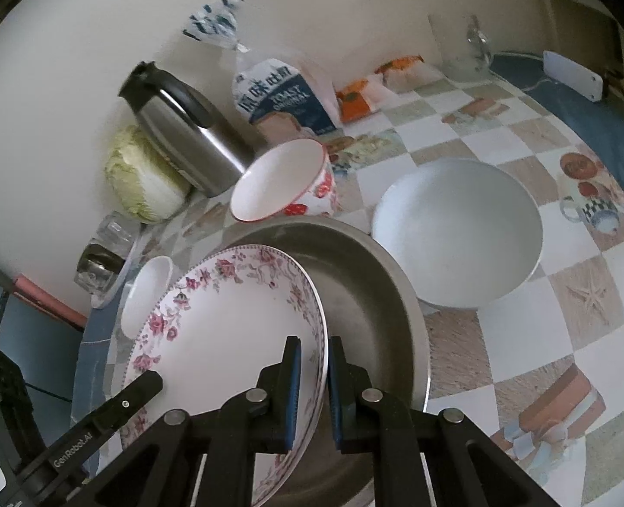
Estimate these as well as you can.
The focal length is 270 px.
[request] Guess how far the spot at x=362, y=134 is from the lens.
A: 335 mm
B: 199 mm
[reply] A
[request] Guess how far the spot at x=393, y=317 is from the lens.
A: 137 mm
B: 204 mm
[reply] A
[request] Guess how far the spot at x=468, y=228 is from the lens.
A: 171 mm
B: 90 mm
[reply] A
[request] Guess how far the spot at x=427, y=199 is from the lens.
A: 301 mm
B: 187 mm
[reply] B
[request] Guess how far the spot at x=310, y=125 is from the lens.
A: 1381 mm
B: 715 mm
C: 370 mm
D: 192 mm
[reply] C
